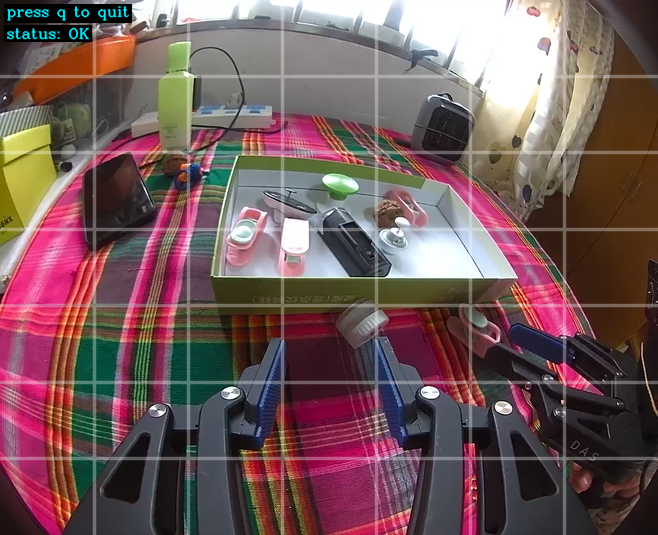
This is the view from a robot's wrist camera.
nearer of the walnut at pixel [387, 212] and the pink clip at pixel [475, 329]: the pink clip
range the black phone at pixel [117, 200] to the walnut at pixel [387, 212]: 25.6 cm
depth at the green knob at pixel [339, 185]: 20.5 cm
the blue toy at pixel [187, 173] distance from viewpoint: 20.5 cm
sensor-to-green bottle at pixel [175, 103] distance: 21.1 cm
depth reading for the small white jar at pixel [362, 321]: 13.4 cm
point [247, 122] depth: 33.8 cm
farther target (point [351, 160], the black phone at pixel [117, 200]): point [351, 160]
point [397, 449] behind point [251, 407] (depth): 4.2 cm
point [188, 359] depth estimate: 12.2 cm
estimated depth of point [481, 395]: 14.4 cm
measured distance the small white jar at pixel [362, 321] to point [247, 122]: 37.5 cm
